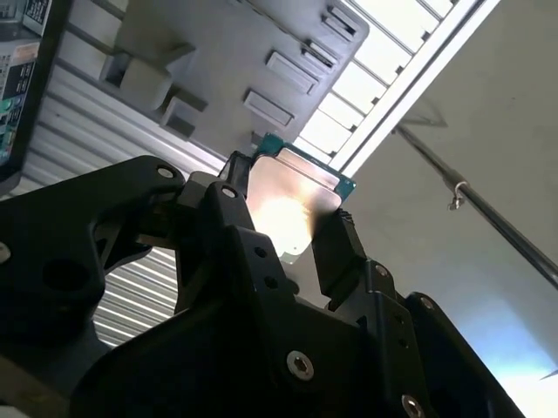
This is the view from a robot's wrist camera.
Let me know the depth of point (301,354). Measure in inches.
2.5 in

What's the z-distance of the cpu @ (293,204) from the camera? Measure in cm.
14.6 cm

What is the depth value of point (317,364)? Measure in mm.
65 mm

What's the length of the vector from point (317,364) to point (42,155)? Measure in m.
0.473 m

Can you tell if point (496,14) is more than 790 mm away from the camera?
Yes

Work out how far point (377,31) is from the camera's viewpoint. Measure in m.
0.359 m

